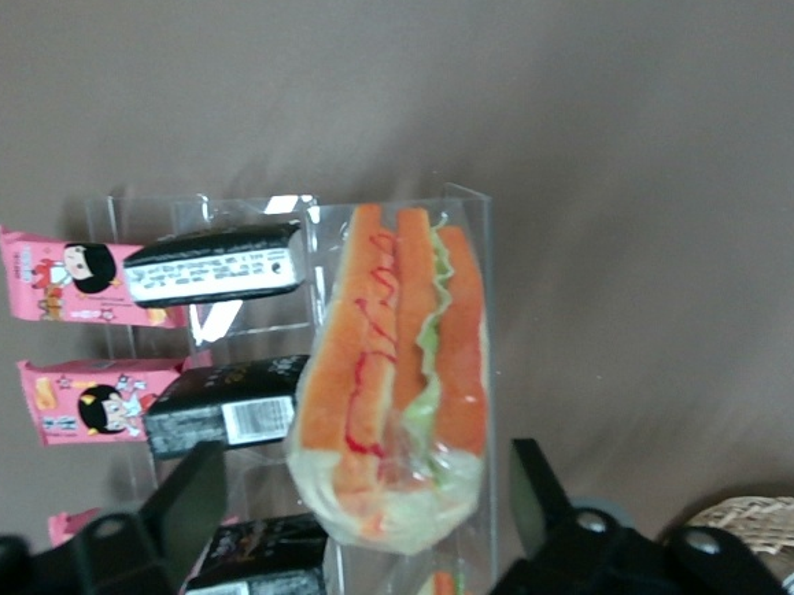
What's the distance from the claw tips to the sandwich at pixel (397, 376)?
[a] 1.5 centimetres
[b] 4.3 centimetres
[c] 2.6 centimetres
c
